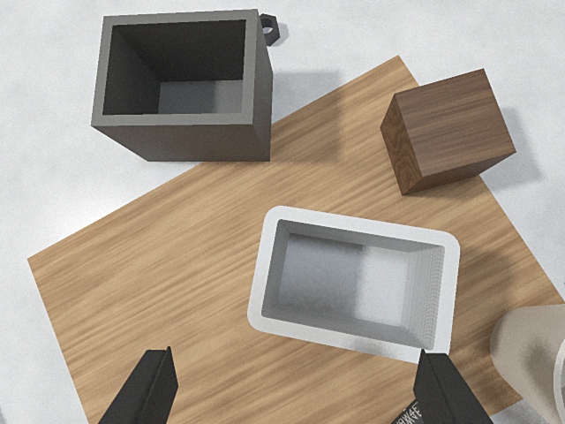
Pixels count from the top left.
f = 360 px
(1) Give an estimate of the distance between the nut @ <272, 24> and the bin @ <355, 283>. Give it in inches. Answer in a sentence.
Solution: The distance from the nut @ <272, 24> to the bin @ <355, 283> is 8.1 in.
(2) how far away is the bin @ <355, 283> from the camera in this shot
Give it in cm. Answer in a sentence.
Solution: In this image, the depth of the bin @ <355, 283> is roughly 24.3 cm.
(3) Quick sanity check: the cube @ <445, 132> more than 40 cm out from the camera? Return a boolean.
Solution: False
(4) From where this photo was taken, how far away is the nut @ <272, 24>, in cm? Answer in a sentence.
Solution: The z-distance from the camera to the nut @ <272, 24> is 27.7 cm.
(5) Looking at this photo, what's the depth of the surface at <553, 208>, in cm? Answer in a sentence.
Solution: The range from the camera to the surface at <553, 208> is 24.1 cm.
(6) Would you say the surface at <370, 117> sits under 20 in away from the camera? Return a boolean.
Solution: True
